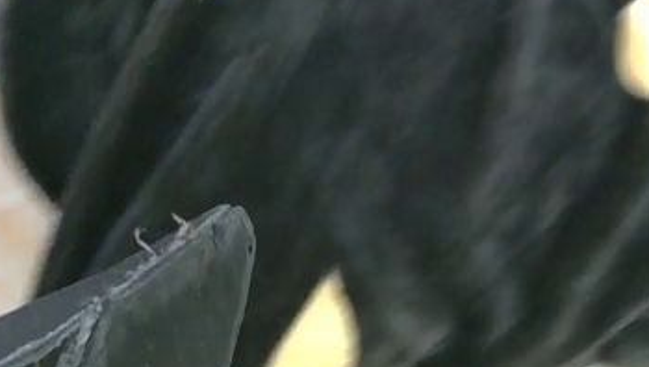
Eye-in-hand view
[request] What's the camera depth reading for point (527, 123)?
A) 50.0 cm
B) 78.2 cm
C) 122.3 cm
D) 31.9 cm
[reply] D
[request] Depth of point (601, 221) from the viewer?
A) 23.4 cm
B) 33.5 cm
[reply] B
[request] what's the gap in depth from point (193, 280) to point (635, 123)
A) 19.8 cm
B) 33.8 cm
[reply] A
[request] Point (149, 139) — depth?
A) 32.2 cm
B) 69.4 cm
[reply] A
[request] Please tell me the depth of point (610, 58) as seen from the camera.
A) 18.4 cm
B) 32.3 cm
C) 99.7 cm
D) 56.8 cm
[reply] B
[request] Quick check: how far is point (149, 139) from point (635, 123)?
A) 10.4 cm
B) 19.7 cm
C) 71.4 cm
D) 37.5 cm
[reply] B
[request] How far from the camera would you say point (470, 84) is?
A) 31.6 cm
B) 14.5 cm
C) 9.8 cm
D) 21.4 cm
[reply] A
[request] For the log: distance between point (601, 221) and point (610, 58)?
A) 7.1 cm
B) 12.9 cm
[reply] A
